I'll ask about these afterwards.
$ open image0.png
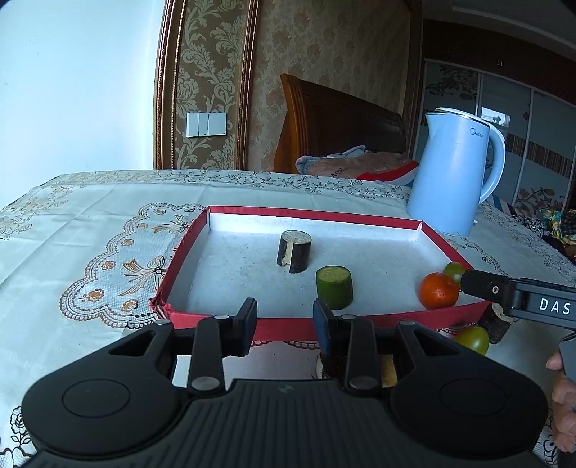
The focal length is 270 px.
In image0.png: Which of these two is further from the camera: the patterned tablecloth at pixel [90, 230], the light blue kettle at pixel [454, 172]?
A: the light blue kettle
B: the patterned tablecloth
A: the light blue kettle
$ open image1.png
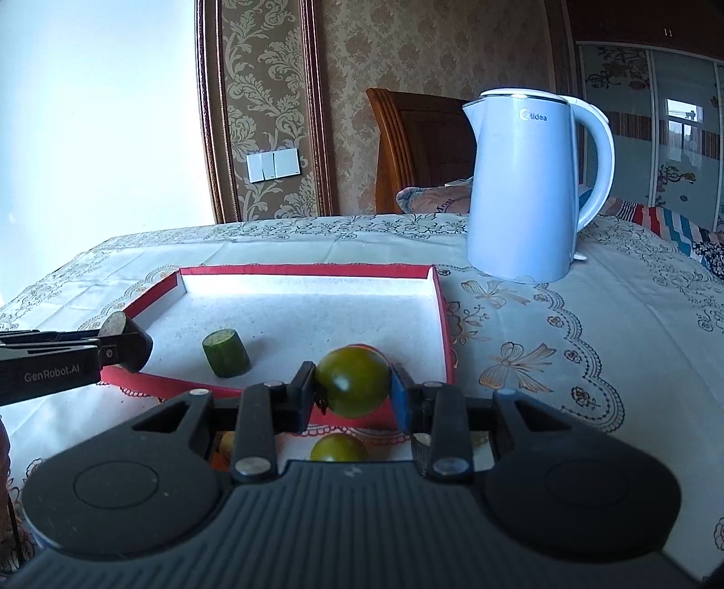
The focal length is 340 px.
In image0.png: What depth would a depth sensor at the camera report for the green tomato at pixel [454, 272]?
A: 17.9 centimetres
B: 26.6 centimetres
B: 26.6 centimetres
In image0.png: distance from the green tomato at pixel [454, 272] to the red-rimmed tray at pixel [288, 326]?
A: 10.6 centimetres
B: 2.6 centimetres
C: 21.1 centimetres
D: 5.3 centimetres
C: 21.1 centimetres
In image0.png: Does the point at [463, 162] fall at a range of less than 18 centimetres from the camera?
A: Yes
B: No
B: No
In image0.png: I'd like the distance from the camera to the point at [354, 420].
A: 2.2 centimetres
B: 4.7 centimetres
B: 4.7 centimetres
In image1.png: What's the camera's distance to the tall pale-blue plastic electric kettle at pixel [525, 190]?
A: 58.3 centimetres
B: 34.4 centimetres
B: 34.4 centimetres
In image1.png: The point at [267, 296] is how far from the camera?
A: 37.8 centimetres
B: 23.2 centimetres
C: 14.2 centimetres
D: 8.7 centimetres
A: 37.8 centimetres
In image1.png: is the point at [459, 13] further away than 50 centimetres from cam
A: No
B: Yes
B: Yes
